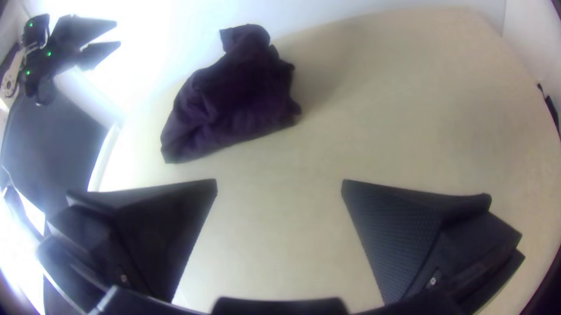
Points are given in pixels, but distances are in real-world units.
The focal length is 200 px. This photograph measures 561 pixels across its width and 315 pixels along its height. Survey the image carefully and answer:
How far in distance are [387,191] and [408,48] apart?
0.894 feet

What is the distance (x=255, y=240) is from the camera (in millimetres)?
200

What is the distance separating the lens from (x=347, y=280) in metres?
0.139

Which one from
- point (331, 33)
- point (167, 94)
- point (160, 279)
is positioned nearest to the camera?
point (160, 279)

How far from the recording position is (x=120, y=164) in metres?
0.483

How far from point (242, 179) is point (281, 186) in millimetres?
58

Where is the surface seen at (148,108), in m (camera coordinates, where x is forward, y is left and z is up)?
(0.568, 0.447, 0.085)

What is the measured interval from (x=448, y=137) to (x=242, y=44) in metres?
0.282

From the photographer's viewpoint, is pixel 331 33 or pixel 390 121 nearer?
pixel 390 121

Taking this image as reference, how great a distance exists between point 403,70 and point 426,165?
0.136 metres

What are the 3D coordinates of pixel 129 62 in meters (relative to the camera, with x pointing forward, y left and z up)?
(0.614, 0.626, 0.294)

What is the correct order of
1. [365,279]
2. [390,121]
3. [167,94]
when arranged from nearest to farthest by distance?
[365,279]
[390,121]
[167,94]

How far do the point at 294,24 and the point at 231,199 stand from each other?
1.517 ft

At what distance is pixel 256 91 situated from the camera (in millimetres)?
251

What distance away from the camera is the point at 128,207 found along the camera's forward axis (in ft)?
0.142

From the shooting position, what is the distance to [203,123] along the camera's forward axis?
0.280 metres

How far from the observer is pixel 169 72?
2.174 ft

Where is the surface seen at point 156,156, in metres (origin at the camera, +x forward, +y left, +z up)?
(0.384, 0.278, -0.051)

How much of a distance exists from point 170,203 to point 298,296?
0.549 ft

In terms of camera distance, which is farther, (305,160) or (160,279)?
(305,160)

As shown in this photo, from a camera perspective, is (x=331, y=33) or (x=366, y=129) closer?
(x=366, y=129)

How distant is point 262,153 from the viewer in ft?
0.850

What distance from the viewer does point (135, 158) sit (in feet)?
1.445
